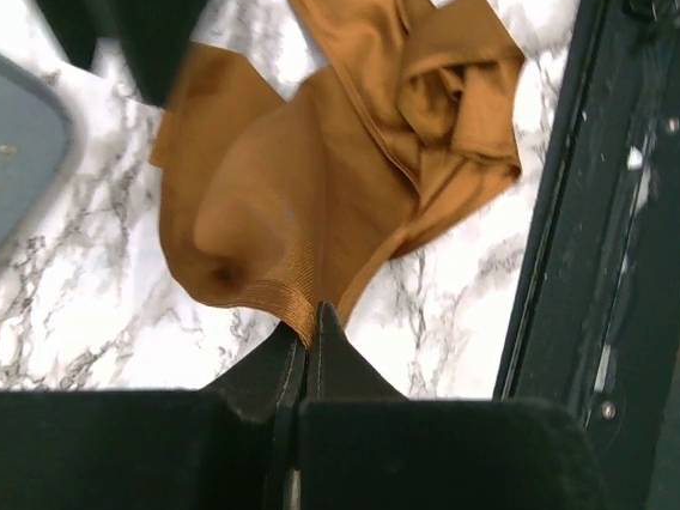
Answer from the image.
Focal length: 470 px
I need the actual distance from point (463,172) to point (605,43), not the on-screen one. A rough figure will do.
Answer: 0.17 meters
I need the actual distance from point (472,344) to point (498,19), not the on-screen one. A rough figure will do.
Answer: 0.23 meters
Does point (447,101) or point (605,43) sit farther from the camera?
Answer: point (605,43)
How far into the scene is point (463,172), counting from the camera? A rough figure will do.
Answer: 0.36 meters
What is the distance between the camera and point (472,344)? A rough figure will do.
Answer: 0.36 meters
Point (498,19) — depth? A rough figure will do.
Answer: 0.32 meters
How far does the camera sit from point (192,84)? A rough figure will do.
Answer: 0.33 meters
